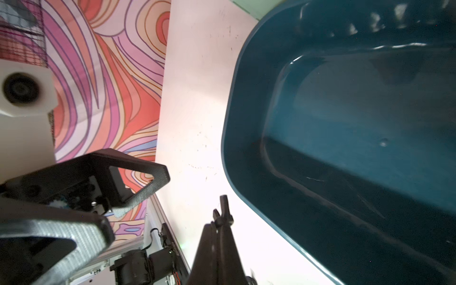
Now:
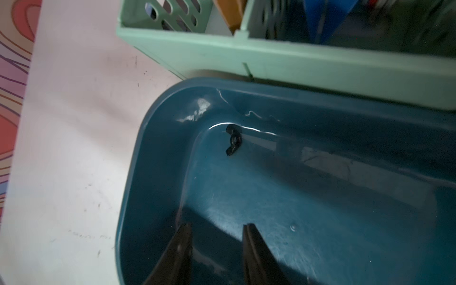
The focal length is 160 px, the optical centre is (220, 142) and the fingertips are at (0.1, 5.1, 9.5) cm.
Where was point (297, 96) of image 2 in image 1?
out of view
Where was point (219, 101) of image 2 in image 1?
[300, 26]
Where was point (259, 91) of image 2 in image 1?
out of view
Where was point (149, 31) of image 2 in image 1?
out of view
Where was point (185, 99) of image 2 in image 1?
[269, 32]
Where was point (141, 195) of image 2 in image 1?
[236, 117]
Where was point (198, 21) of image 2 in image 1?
out of view
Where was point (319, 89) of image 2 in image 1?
out of view
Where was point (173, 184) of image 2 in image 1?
[258, 116]
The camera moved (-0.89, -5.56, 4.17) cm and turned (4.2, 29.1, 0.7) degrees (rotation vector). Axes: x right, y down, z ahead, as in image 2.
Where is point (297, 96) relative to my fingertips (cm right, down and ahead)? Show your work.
Same point in image 1: out of view, so can't triangulate
Depth by eye ≈ 8.0 cm
Right of the camera ≈ 3.9 cm
Down from the camera ≈ -2.1 cm
Offset = (right, down, depth) - fingertips = (3.9, -2.1, 8.0) - (0.1, 5.1, 9.5) = (3.8, -7.2, -1.5) cm
Is that point where the fingertips would close? no
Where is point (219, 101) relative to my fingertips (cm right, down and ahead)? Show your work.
Same point in image 1: (300, 26)
Lens distortion: small, but non-square pixels can throw off triangulation
Depth by eye ≈ 12.4 cm
Right of the camera ≈ 0.0 cm
Down from the camera ≈ -3.0 cm
Offset = (right, down, depth) - fingertips = (0.0, -3.0, 12.4) - (0.1, 5.1, 9.5) = (-0.1, -8.1, 2.9) cm
Is that point where the fingertips would close? no
